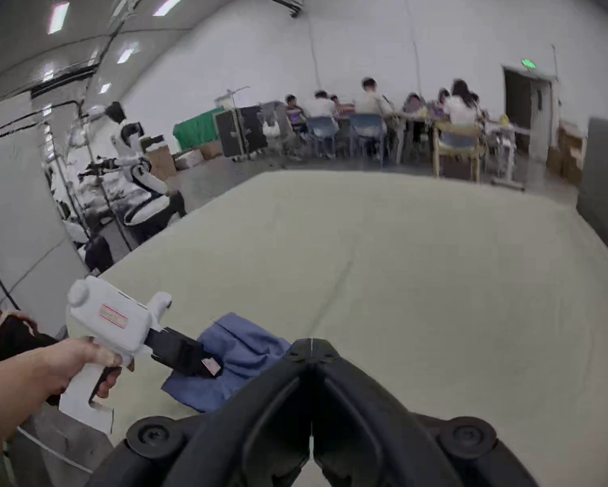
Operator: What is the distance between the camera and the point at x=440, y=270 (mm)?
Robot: 484 millimeters
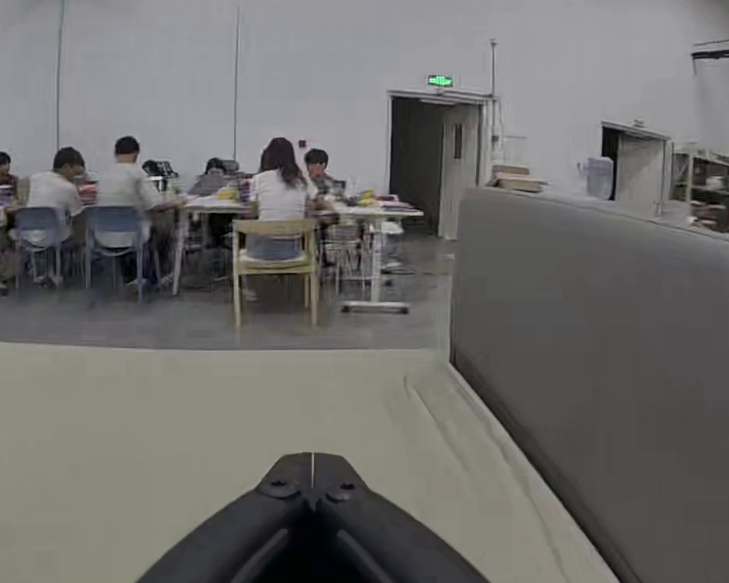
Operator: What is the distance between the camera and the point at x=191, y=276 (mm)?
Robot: 4052 millimeters
